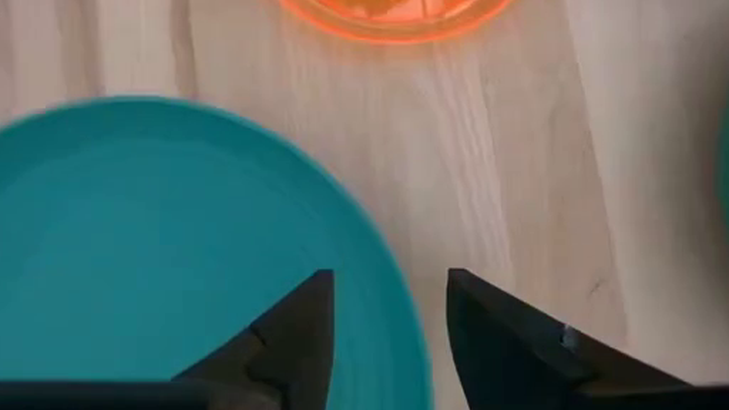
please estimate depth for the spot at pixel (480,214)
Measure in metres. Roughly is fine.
0.22
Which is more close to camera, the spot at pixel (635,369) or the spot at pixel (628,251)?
spot at pixel (635,369)
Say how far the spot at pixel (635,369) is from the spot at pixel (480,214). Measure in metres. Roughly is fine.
0.16
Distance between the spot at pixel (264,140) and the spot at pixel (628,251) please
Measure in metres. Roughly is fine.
0.17
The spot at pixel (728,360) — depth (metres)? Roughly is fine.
0.21
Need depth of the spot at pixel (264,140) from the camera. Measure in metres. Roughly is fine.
0.20
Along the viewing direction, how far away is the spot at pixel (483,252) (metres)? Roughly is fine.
0.22
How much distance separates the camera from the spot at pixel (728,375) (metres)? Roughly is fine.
0.21
